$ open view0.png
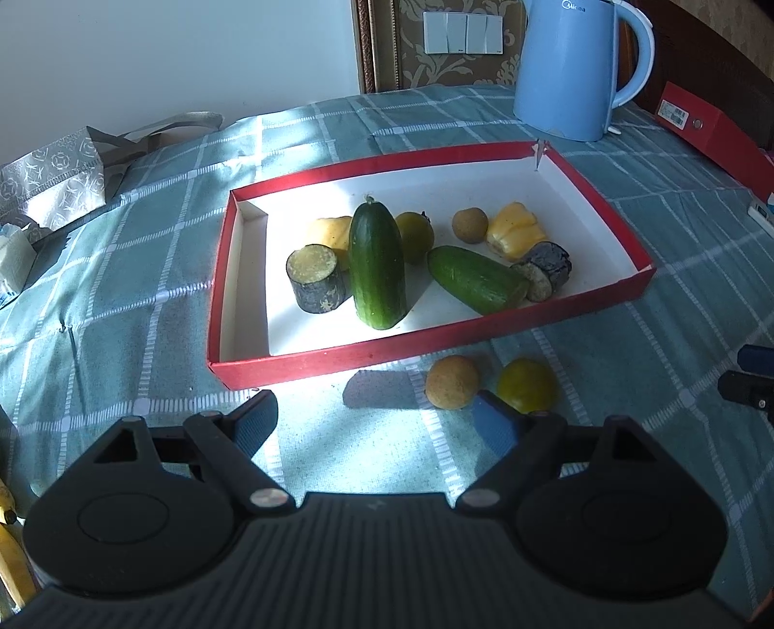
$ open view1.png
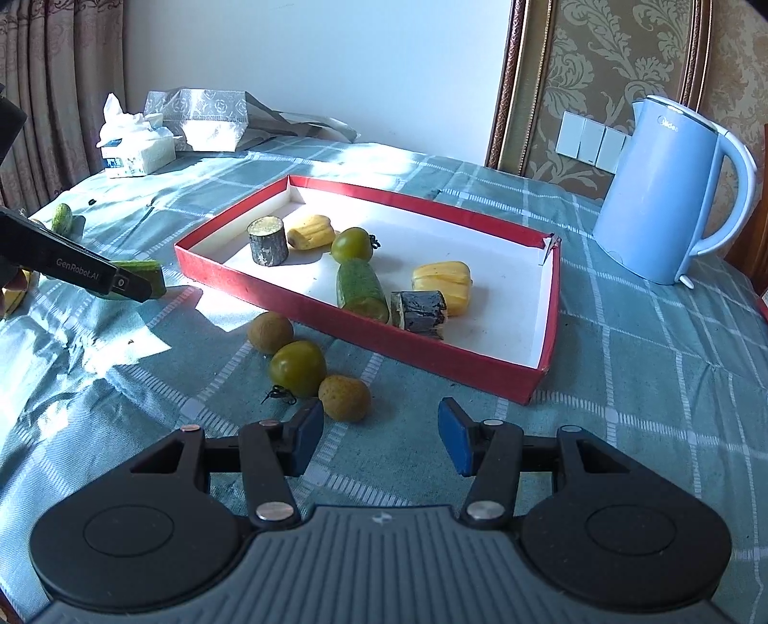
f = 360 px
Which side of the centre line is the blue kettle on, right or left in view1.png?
Right.

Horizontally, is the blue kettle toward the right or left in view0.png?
Right.

